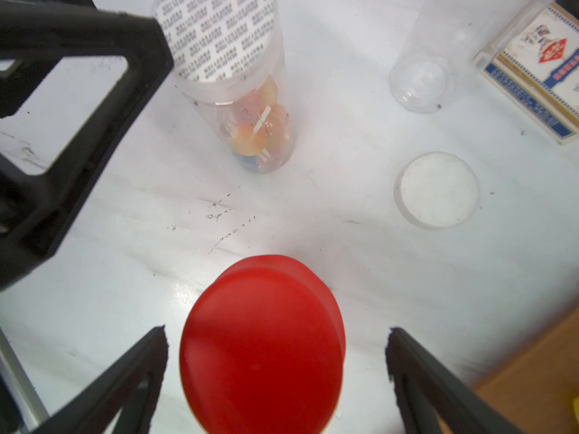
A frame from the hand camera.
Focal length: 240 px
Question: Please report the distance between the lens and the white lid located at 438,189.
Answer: approx. 18.8 centimetres

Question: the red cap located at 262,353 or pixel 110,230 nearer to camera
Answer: the red cap located at 262,353

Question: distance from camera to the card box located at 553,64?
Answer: approx. 18.7 centimetres

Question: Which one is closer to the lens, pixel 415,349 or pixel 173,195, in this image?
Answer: pixel 415,349

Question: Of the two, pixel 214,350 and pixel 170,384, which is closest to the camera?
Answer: pixel 214,350

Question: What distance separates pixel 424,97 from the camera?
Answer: approx. 20.8 centimetres

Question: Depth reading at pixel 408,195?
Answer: approx. 18.9 centimetres

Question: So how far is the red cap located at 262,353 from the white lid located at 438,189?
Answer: approx. 16.9 centimetres

